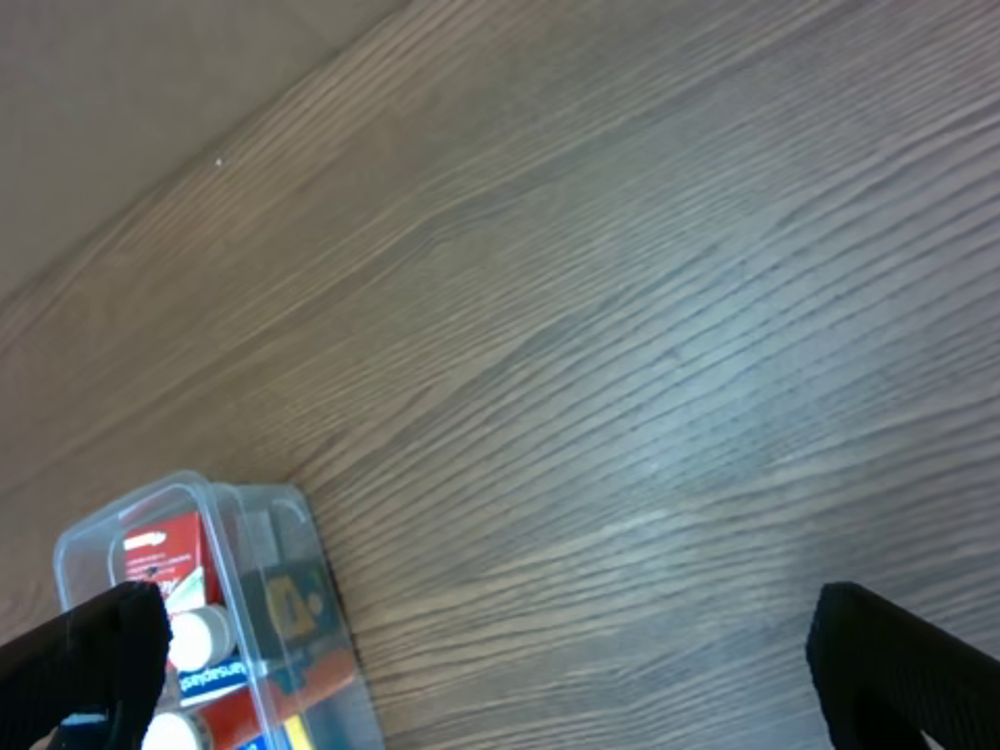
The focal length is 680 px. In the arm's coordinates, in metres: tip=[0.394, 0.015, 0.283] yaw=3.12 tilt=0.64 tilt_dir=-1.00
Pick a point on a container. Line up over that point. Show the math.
Container: at (251, 565)
Going straight down, the gripper lands at: (691, 481)
Error right in the picture ≈ -0.240 m
Error up in the picture ≈ -0.053 m
Picture right, in the arm's axes = (cos(yaw), sin(yaw)) = (cos(3.12), sin(3.12)) = (-1.000, 0.022)
Picture up, in the arm's axes = (-sin(yaw), cos(yaw)) = (-0.022, -1.000)
Move = error right × picture right + error up × picture up = -0.240 × (-1.000, 0.022) + (-0.053) × (-0.022, -1.000) = (0.241, 0.048) m
Goal = tip + move = (0.394, 0.015) + (0.241, 0.048) = (0.635, 0.063) m
Length of the move = √(0.241² + 0.048²) = 0.246 m
Lined up before the move (within 0.02 m)? 0.246 ≥ 0.02, so no
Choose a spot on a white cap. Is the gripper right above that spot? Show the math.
White cap: at (201, 626)
Going straight down, the gripper lands at: (691, 481)
Error right in the picture ≈ -0.269 m
Error up in the picture ≈ -0.089 m
Picture right, in the arm's axes = (cos(yaw), sin(yaw)) = (cos(3.12), sin(3.12)) = (-1.000, 0.022)
Picture up, in the arm's axes = (-sin(yaw), cos(yaw)) = (-0.022, -1.000)
Move = error right × picture right + error up × picture up = -0.269 × (-1.000, 0.022) + (-0.089) × (-0.022, -1.000) = (0.271, 0.083) m
Goal = tip + move = (0.394, 0.015) + (0.271, 0.083) = (0.665, 0.098) m
Length of the move = √(0.271² + 0.083²) = 0.283 m
Lined up (within 0.02 m)? 0.283 ≥ 0.02, so no
